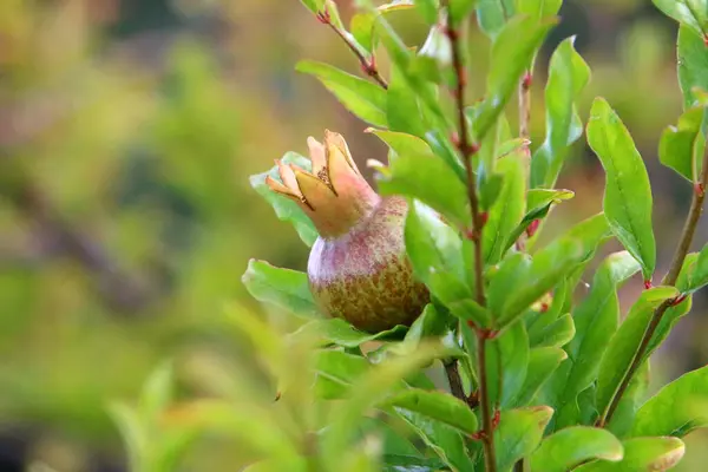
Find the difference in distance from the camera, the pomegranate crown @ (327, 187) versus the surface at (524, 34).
71 mm
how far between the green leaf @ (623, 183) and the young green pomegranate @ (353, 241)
68 mm
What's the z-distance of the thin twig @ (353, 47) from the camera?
357 mm
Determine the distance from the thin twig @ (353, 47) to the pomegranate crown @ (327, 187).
38 mm
